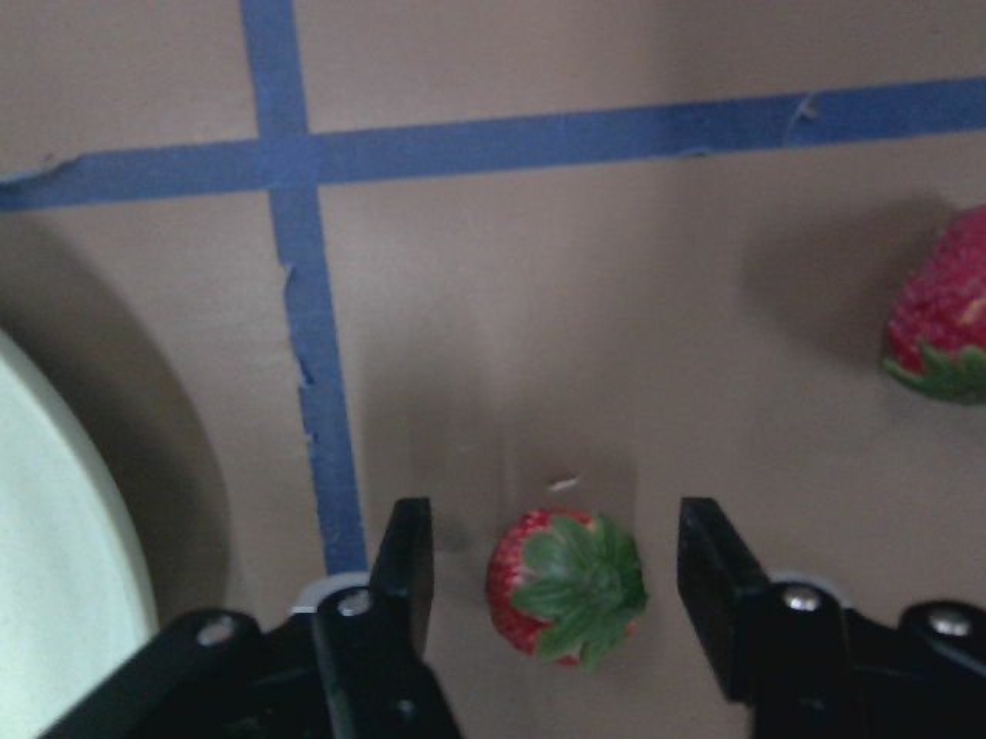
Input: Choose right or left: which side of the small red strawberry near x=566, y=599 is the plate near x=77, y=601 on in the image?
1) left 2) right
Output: 1)
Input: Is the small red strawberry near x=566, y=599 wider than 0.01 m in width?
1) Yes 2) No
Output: 1)
